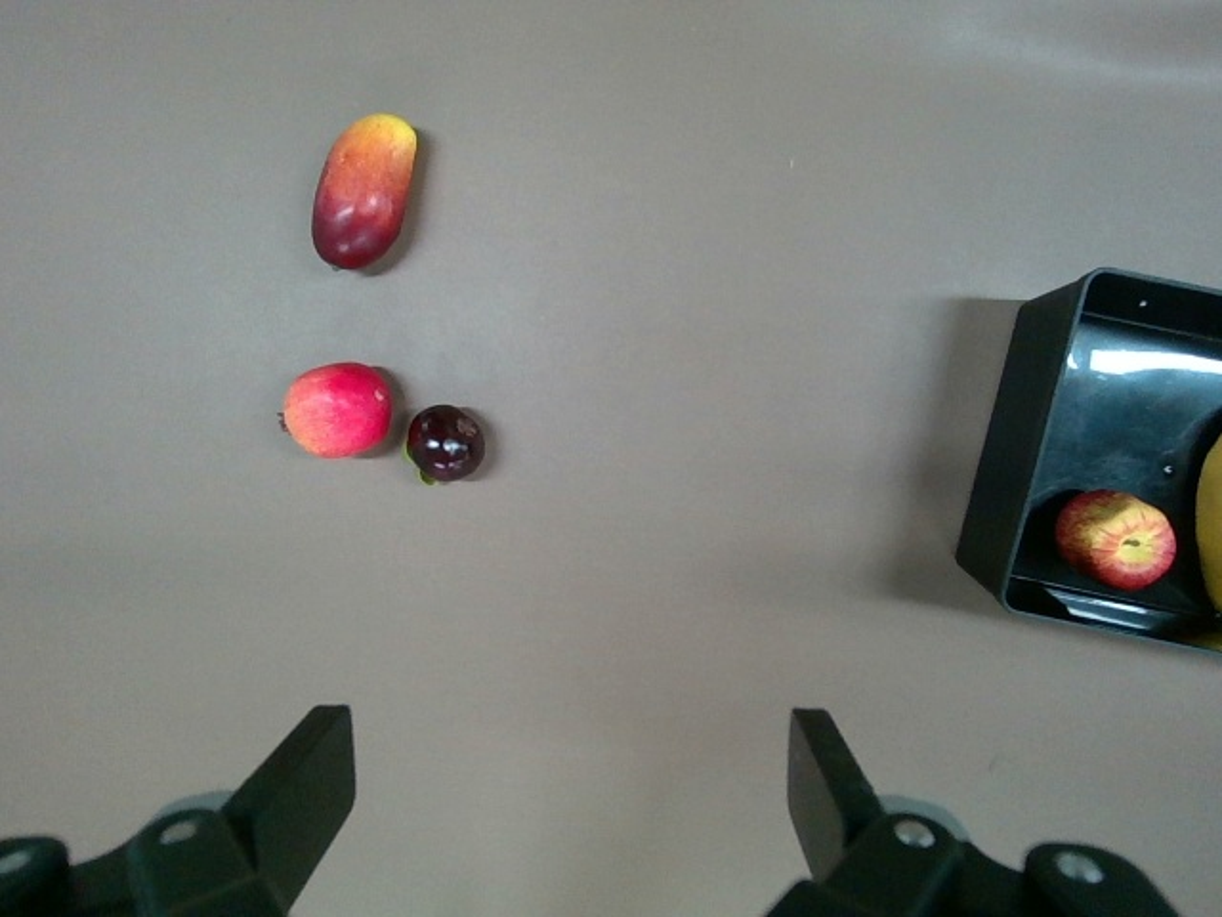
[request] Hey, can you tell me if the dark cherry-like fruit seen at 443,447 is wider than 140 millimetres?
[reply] no
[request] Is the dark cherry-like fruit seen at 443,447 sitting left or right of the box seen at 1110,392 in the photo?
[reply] left
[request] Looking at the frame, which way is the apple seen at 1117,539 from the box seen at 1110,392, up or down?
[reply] down
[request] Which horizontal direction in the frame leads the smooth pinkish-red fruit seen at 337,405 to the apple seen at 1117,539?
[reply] right
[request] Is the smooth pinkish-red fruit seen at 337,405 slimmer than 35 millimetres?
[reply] no
